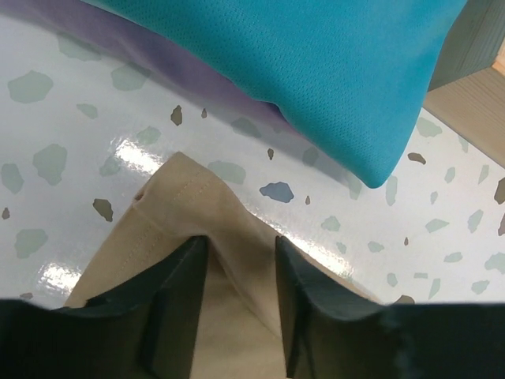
How much left-right adjustment before the fingers are lined up with the tan cloth near column 185, row 201 in mm? left 27 mm
Forward gap along the tool axis between gripper tips and the tan cloth near column 185, row 201 in mm? 17 mm
